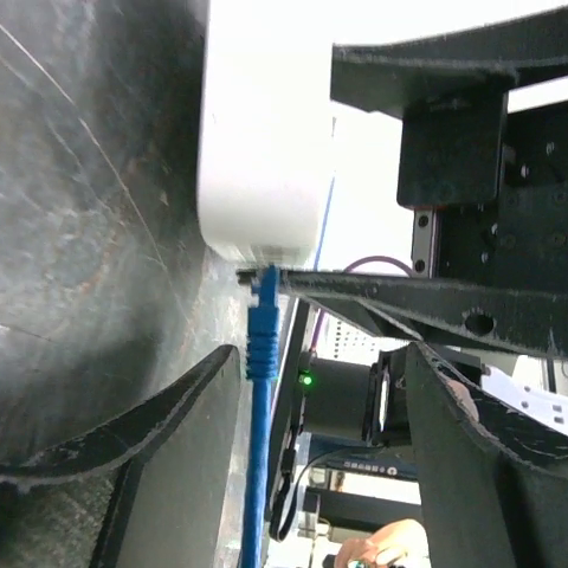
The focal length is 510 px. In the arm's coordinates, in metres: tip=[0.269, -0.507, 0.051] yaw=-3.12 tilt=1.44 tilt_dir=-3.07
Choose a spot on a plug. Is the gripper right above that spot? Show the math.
Plug: at (262, 326)
Where the gripper would land: (181, 334)
Gap right in the image ≈ -0.002 m
Gap up in the image ≈ 0.010 m
Image right, in the arm's axes = (cos(yaw), sin(yaw)) = (cos(-3.12), sin(-3.12)) = (-1.000, -0.022)
Image up, in the arm's axes = (-sin(yaw), cos(yaw)) = (0.022, -1.000)
Move = gap right · image right + gap up · image up = -0.002 · (-1.000, -0.022) + 0.010 · (0.022, -1.000) = (0.002, -0.010) m
Target = tip + move = (0.269, -0.507) + (0.002, -0.010) = (0.271, -0.517) m
Length of the move = √(0.002² + (-0.010)²) = 0.010 m
Lined up (within 0.02 m)? 0.010 < 0.02, so yes
